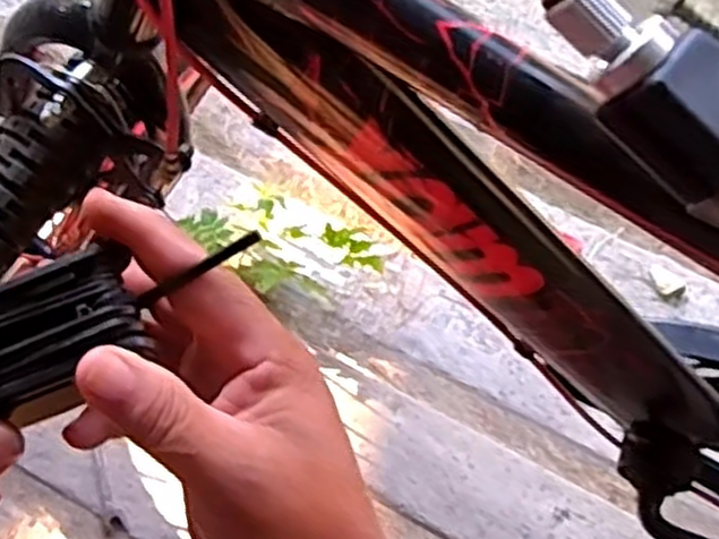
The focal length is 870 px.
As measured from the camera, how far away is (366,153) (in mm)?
430

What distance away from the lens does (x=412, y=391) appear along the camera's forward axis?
0.962 m

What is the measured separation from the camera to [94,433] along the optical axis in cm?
31.1

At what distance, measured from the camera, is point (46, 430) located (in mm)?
859

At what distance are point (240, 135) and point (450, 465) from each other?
1.473 ft

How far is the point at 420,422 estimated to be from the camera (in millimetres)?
916

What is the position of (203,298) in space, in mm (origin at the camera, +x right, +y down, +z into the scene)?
(-53, 10, 290)

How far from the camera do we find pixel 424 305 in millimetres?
996

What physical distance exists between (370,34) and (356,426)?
0.596 meters

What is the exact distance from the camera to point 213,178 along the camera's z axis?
39.53 inches

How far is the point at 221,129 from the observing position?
1049 millimetres

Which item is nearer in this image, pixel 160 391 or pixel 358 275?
pixel 160 391

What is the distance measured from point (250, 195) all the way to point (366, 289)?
0.167 m

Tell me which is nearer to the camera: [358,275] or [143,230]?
[143,230]

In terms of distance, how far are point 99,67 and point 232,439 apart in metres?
0.255

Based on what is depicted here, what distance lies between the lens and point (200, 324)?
0.964 feet

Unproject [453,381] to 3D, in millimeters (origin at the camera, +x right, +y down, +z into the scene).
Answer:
(94, 119, 972)

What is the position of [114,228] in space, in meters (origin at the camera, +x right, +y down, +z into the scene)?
(-0.083, -0.014, 0.284)

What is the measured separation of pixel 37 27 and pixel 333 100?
0.195 metres

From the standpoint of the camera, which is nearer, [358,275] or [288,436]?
[288,436]

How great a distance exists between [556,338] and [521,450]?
1.304ft
